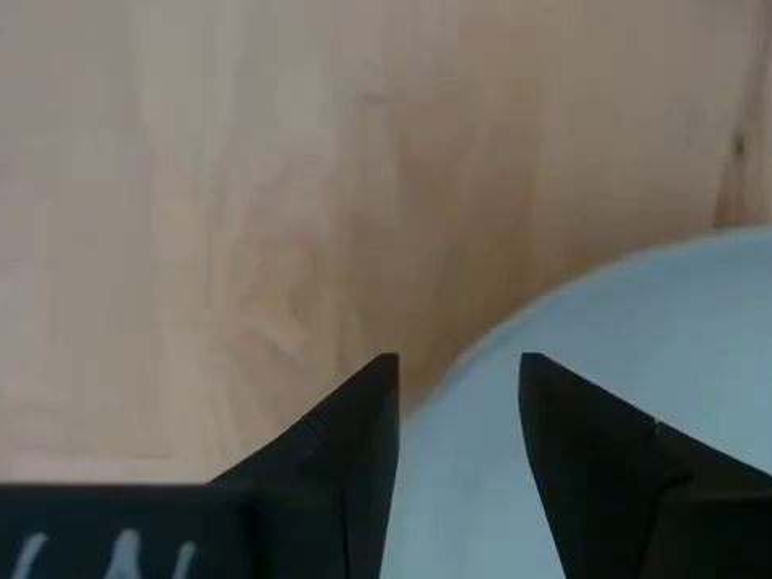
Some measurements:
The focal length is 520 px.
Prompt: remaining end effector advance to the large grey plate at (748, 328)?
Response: 2.4 cm

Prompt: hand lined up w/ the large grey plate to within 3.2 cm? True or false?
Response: False

